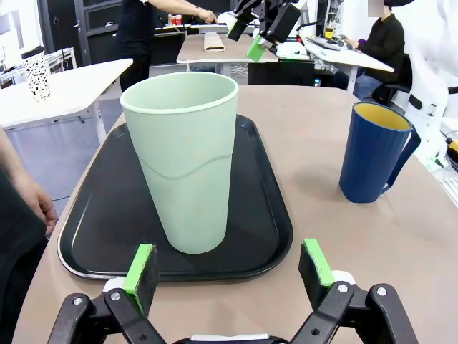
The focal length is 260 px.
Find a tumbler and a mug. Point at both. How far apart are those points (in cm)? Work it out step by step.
Tumbler: pixel (184, 158), depth ≈ 17.4 cm
Mug: pixel (376, 153), depth ≈ 26.1 cm
Difference in the image plane ≈ 19.8 cm
Depth difference = 26.1 − 17.4 = 8.7 cm
Straight-line distance = √(difference in the image plane² + depth difference²) = √(19.8² + 8.7²) = 21.6 cm
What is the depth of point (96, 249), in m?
0.255
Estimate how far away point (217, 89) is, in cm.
20.5
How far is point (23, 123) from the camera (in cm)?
60.2
